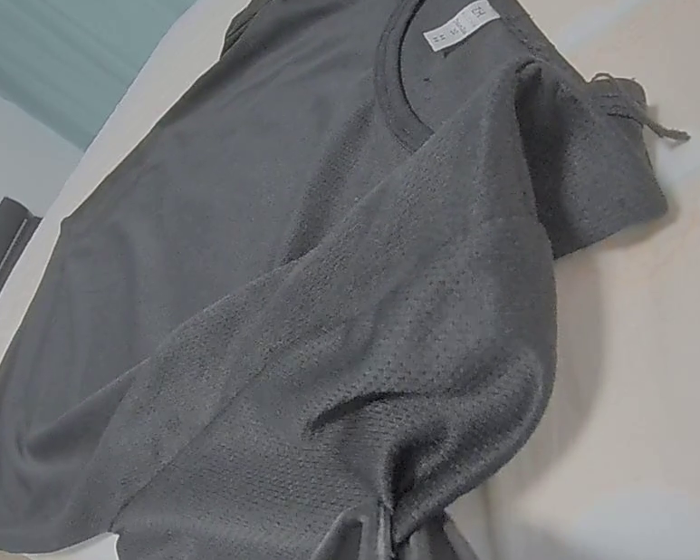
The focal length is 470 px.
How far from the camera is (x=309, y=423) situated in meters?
0.107

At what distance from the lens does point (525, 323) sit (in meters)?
0.086

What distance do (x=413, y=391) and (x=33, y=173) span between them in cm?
289.9

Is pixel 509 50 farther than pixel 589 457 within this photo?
Yes

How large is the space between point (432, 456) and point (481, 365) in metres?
0.021

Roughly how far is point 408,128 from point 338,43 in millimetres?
126

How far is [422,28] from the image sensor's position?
201 mm

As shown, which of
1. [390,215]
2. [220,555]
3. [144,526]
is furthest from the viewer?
[144,526]

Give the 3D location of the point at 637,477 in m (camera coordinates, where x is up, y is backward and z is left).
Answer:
(-0.037, -0.073, -0.052)

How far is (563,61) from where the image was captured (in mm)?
139

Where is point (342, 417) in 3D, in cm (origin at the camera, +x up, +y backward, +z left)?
(-3.1, -10.2, 0.2)

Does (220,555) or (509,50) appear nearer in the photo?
(220,555)

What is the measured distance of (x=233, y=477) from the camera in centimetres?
12.2

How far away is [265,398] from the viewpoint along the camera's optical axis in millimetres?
120

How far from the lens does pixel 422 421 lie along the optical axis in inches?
3.60

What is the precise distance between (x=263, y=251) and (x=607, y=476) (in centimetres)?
15.1

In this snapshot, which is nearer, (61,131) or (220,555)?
(220,555)

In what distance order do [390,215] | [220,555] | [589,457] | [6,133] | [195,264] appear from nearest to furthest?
[589,457] < [390,215] < [220,555] < [195,264] < [6,133]

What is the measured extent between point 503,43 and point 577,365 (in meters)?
0.125

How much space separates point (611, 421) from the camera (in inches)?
3.24

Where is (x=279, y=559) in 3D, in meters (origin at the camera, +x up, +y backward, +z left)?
(-0.072, -0.110, 0.019)

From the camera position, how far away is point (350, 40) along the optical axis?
0.800 ft

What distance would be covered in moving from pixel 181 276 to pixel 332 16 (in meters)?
0.200
